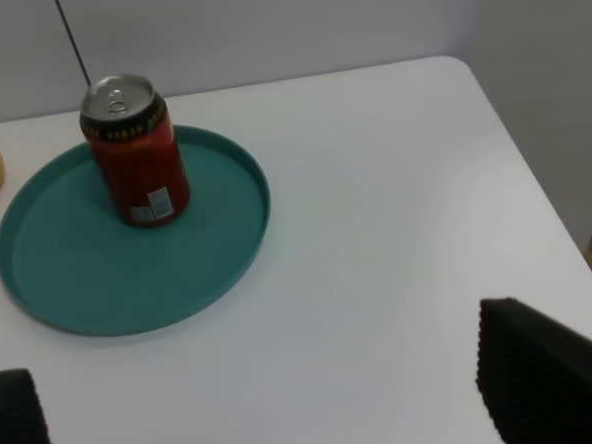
- Can you tell if the tray near (x=73, y=275) is closer to the camera than point (x=396, y=394)?
- No
- Is the separation between the can near (x=135, y=154) and the camera under 30 cm?
- No
- Tell me how far into the scene point (x=318, y=94) sits, measured from the camera. In cm, please.
- Around 61.4 cm
